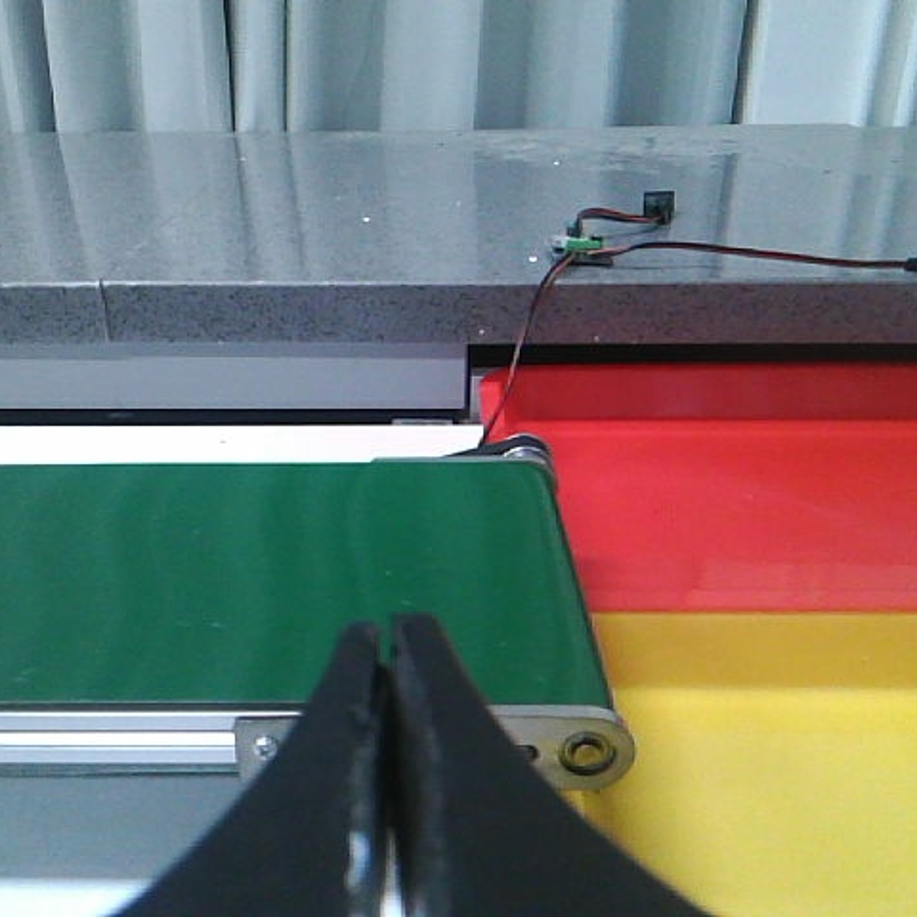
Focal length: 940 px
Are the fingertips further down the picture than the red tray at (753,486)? Yes.
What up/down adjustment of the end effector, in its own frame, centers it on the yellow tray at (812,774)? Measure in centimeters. 15.6 centimeters down.
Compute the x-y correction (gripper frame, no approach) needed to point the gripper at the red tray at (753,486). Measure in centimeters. 19.9 centimeters to the right and 13.6 centimeters down.
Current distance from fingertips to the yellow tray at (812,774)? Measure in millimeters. 276 millimeters.
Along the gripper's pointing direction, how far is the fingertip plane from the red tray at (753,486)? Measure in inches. 14.9 inches.
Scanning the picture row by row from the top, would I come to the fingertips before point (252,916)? Yes.
